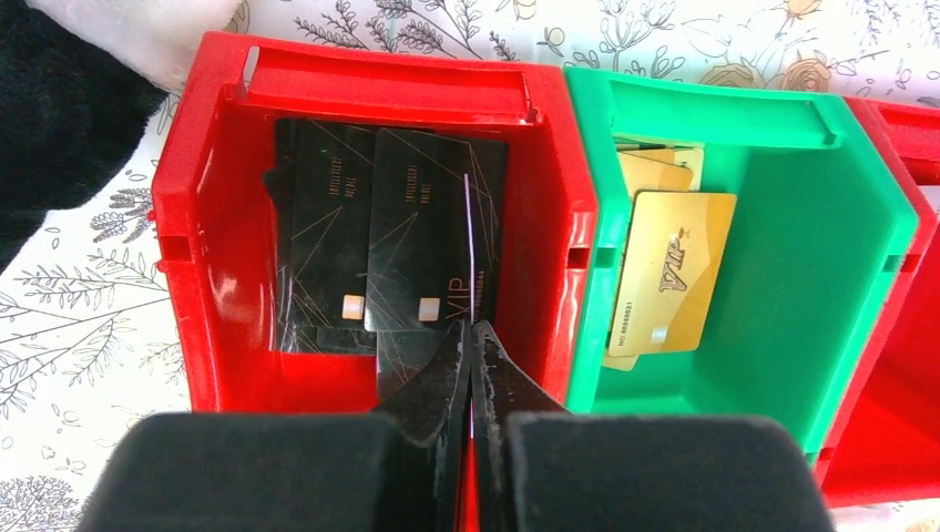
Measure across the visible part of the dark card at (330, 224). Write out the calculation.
Real size: about 2.9 cm
Edge pixels: (292, 222), (369, 227)
Size in the image = sqrt((369 - 292)^2 + (227 - 222)^2) = 77 px
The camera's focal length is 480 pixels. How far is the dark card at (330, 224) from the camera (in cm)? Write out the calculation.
Depth = focal length * real size / size in the image = 480 * 2.9 / 77 = 18.1 cm
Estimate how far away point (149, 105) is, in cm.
15.7
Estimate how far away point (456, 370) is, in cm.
10.1
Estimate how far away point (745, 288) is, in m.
0.230
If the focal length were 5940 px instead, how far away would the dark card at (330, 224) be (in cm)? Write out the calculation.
Depth = focal length * real size / size in the image = 5940 * 2.9 / 77 = 223.7 cm
